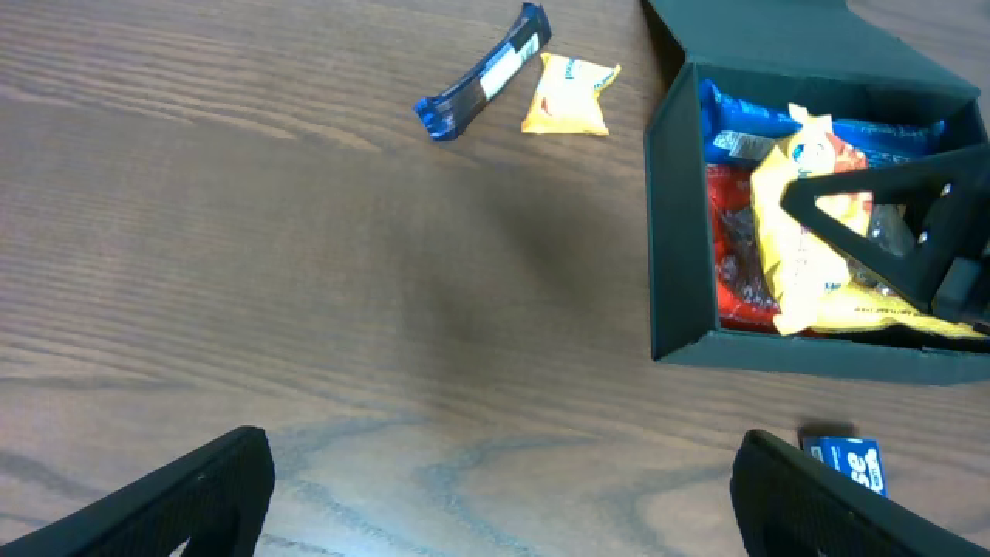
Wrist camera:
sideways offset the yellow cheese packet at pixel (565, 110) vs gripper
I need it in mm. 48 mm right
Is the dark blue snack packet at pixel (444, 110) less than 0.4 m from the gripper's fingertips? yep
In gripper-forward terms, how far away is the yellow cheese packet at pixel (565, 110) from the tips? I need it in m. 0.311 m
